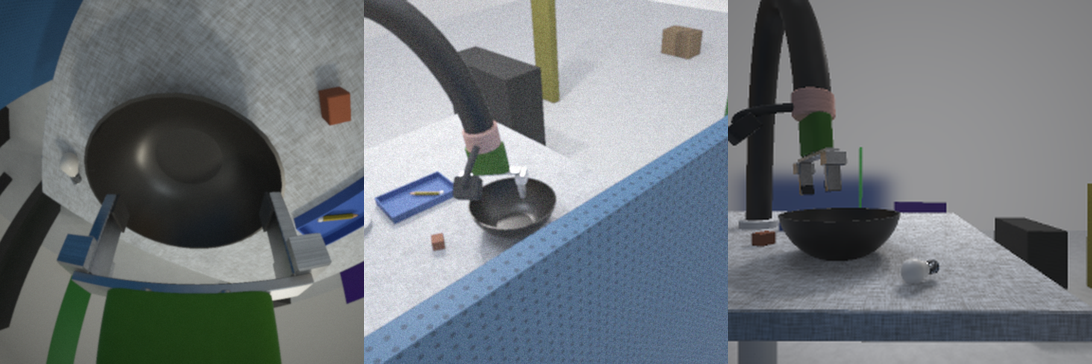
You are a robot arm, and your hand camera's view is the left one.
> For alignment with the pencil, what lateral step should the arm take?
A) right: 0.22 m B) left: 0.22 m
A
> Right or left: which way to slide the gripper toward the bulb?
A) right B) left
B
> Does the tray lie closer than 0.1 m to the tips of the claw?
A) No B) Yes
A
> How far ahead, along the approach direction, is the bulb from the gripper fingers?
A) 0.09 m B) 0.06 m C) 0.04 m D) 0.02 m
A
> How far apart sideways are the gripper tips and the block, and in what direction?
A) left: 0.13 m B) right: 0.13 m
B
